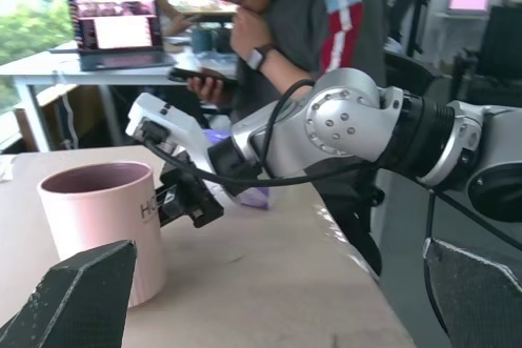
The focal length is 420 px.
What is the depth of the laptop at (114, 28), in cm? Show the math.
True size ~ 23.4 cm
Edges: (74, 31), (160, 26)
Apparent size = sqrt((160 - 74)**2 + (31 - 26)**2) = 86 px
Depth = focal length * true size / apparent size = 420 * 23.4 / 86 = 114.3 cm
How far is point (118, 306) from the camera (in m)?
0.086
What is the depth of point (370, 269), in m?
0.364
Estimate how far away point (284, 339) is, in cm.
29.6
